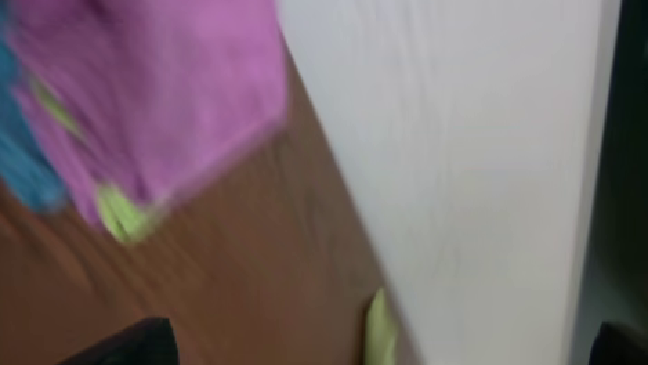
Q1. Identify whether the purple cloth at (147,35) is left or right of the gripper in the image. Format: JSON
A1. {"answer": "left"}

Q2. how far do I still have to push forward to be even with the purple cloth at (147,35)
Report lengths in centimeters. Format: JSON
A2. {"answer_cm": 14.7}

